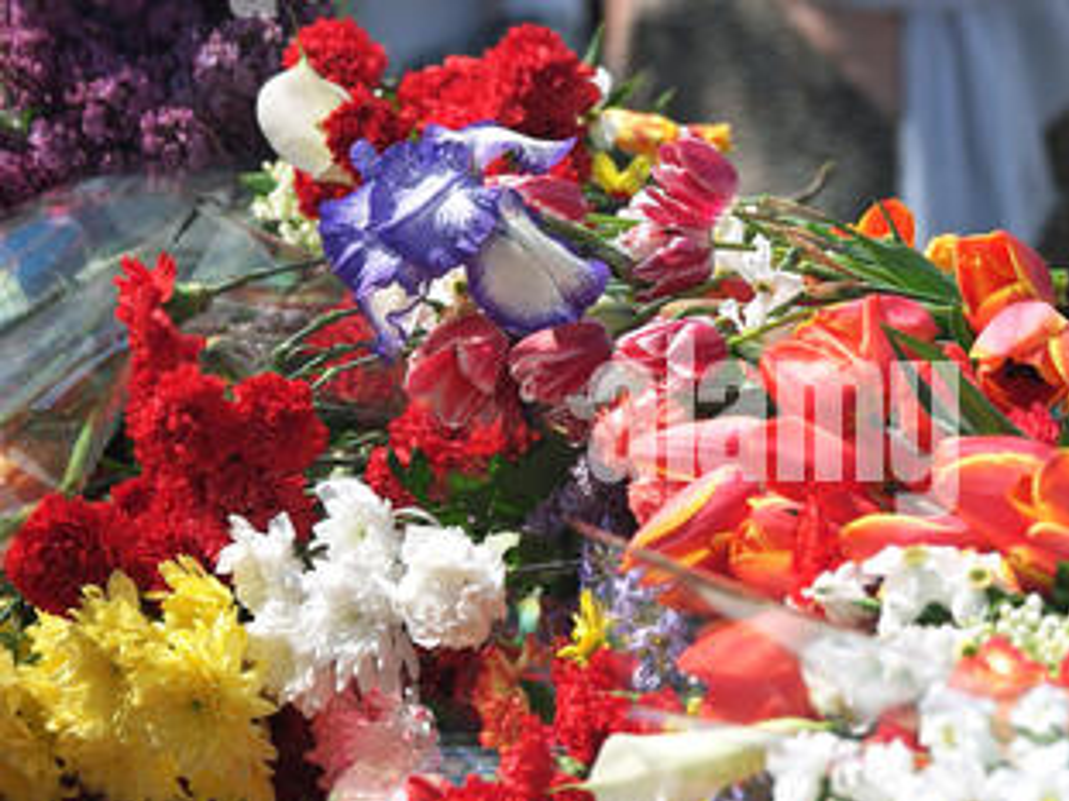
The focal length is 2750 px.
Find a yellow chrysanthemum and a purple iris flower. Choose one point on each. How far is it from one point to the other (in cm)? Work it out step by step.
Yellow chrysanthemum: at (156, 699), depth ≈ 101.1 cm
Purple iris flower: at (455, 232), depth ≈ 99.0 cm
Gap in the image plane ≈ 20.4 cm
Depth gap = 101.1 - 99.0 = 2.1 cm
Total distance = √(gap in the image plane² + depth gap²) = √(20.4² + 2.1²) = 20.5 cm
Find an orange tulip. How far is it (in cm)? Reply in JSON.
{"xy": [1046, 507], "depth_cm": 91.5}
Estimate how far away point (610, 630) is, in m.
0.990
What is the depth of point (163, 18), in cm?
124.1
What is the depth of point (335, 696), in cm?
103.4
